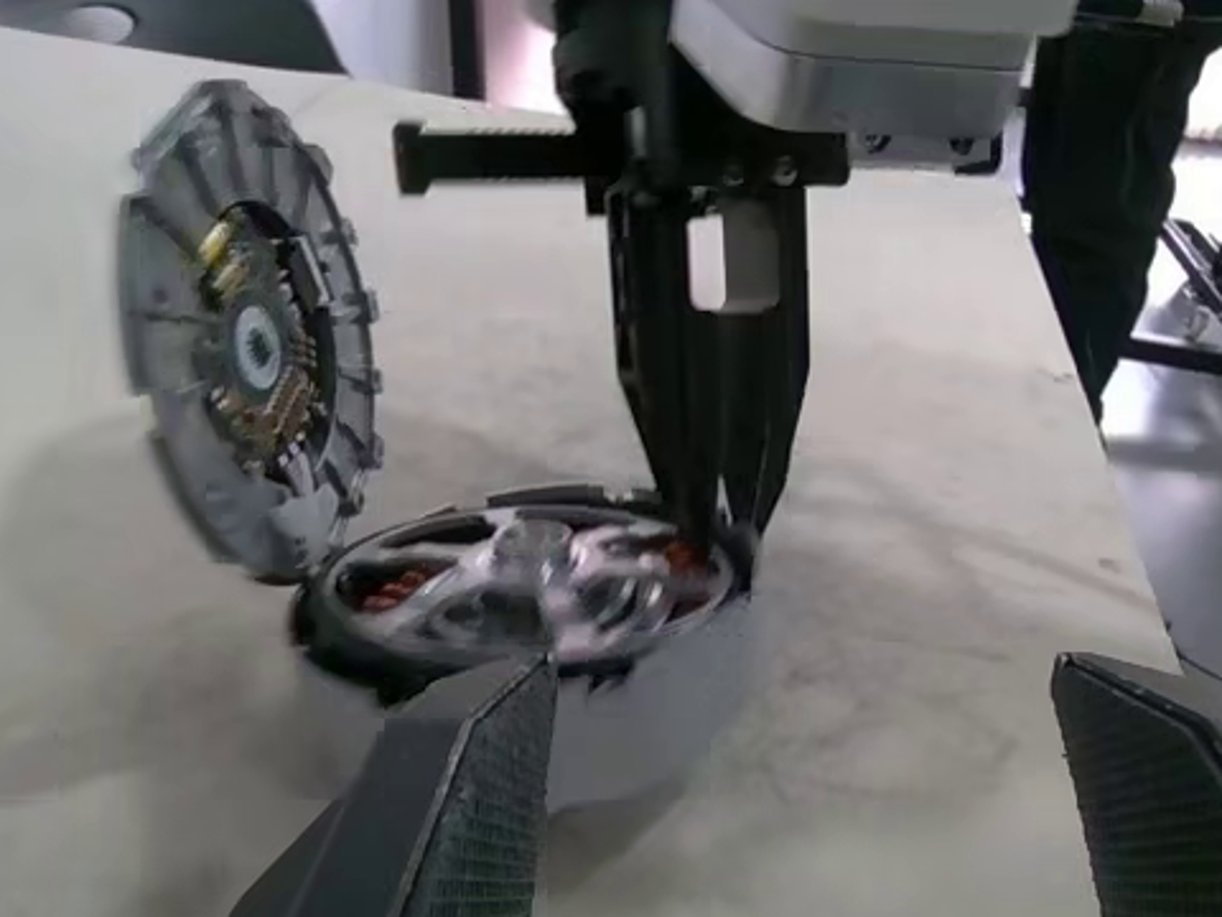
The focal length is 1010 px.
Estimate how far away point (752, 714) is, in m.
0.239
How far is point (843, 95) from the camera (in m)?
0.128
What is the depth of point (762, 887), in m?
0.200
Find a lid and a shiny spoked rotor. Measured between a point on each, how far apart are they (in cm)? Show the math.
Lid: at (248, 309), depth ≈ 17.5 cm
Shiny spoked rotor: at (589, 584), depth ≈ 19.9 cm
Gap across the image ≈ 7.5 cm
Depth gap = 19.9 − 17.5 = 2.4 cm
Straight-line distance = √(gap across the image² + depth gap²) = √(7.5² + 2.4²) = 7.9 cm
